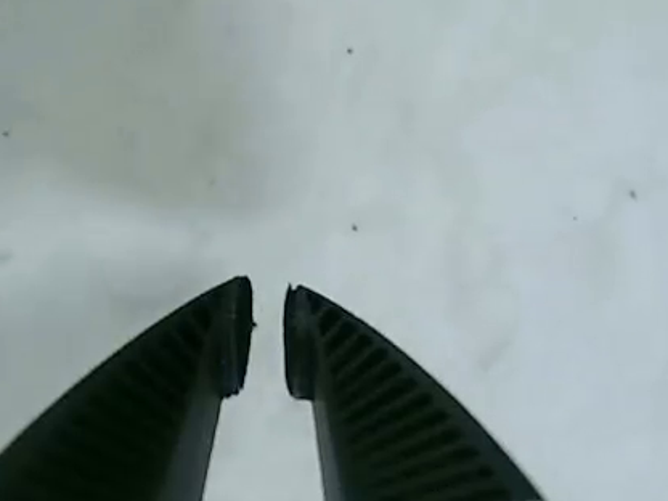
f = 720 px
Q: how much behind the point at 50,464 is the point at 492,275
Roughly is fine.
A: 7 centimetres.
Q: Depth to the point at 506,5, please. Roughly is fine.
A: 14 centimetres.
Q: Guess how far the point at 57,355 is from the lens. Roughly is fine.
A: 16 centimetres.
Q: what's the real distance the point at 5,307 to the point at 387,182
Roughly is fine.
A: 9 centimetres.
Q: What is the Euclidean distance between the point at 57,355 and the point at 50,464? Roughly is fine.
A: 8 centimetres.
